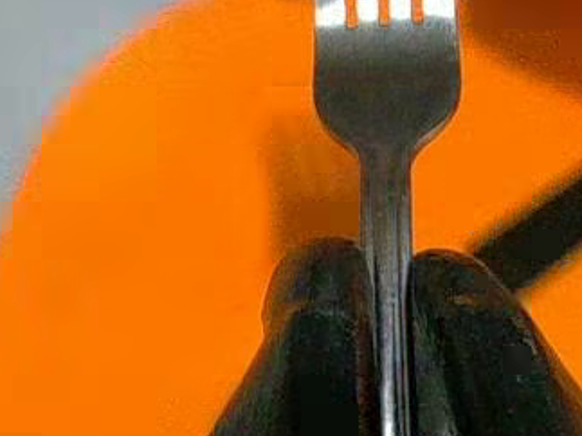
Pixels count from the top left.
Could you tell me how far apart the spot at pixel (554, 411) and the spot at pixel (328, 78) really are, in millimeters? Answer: ~70 mm.
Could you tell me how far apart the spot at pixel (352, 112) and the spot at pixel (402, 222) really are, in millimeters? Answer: ~22 mm.
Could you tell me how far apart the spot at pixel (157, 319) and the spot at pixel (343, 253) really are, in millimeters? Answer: ~83 mm.
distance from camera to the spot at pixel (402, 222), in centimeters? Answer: ~10 cm.
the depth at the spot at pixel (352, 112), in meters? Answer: ~0.11 m.
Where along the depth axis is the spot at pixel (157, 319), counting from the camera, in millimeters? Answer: ~163 mm.
